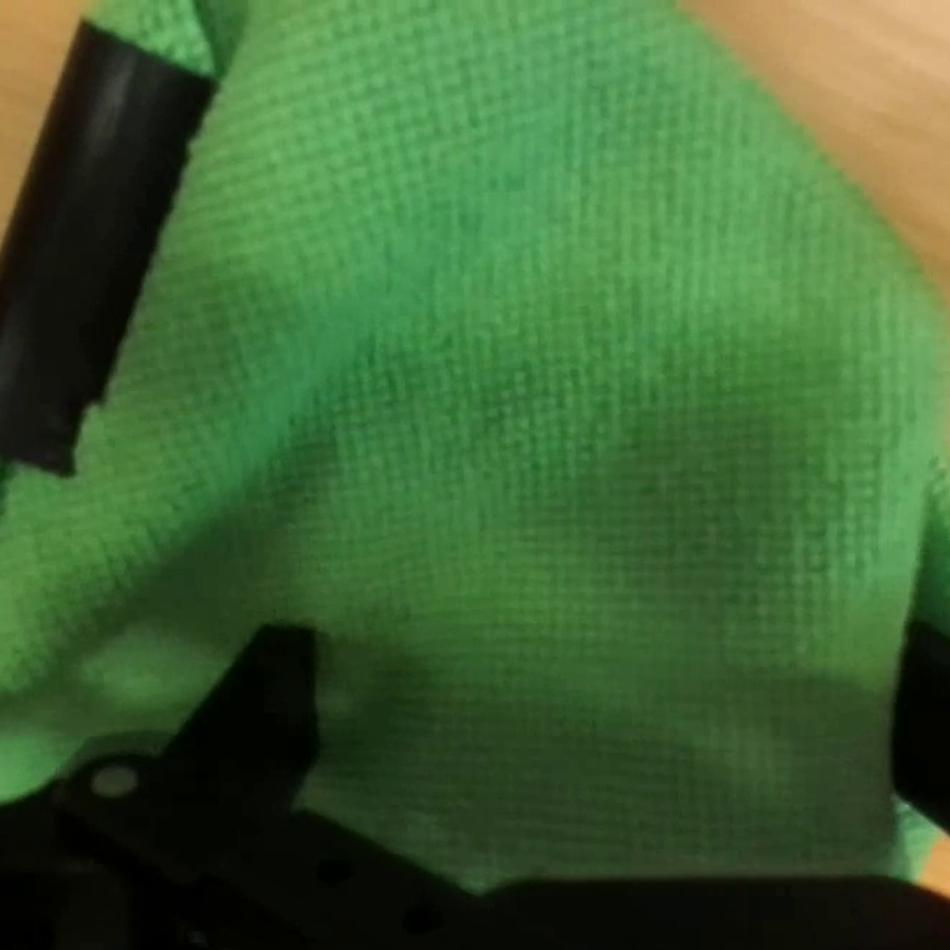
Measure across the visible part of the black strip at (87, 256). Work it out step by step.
True span ≈ 1.6 cm
Opposite edges: (8, 227), (143, 276)
Apparent span = √((143 - 8)² + (276 - 227)²) = 144 px
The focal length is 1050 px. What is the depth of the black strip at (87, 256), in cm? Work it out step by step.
Distance = focal length × true span / apparent span = 1050 × 1.6 / 144 = 11.7 cm
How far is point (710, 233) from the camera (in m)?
0.13
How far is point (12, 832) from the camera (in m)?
0.10
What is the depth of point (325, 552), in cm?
14.4
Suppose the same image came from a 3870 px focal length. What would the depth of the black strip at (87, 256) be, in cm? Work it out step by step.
Distance = focal length × true span / apparent span = 3870 × 1.6 / 144 = 43.0 cm
